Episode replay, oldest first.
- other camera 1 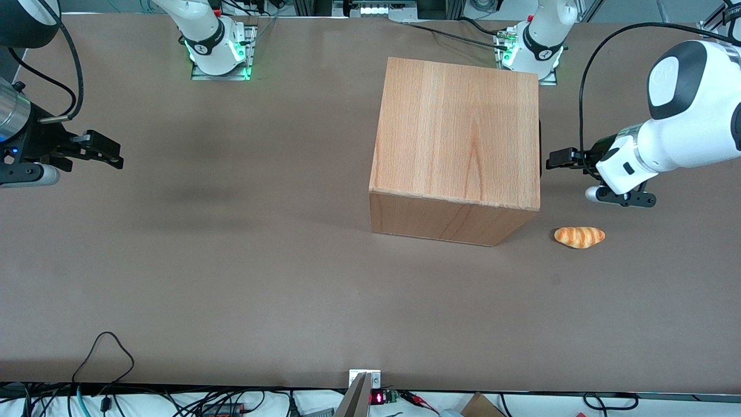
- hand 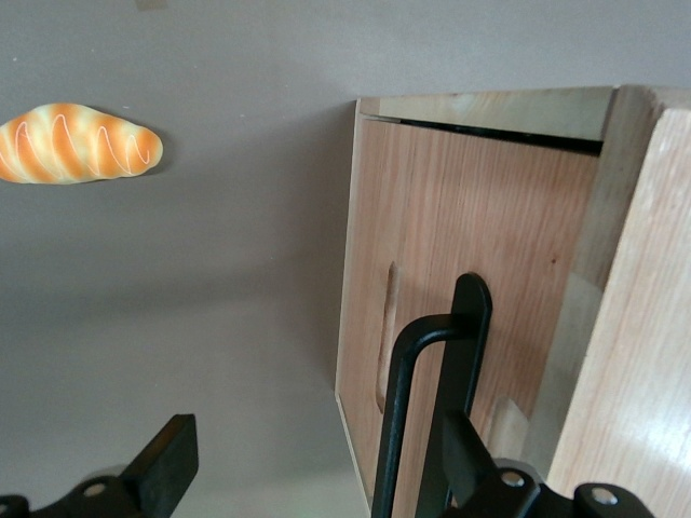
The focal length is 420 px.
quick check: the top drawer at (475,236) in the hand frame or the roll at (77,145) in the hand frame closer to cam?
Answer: the top drawer
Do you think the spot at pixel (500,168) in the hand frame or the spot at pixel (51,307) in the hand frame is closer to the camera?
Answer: the spot at pixel (500,168) in the hand frame
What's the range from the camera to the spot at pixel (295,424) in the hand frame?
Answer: 50.9 centimetres
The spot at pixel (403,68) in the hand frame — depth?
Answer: 39.5 centimetres
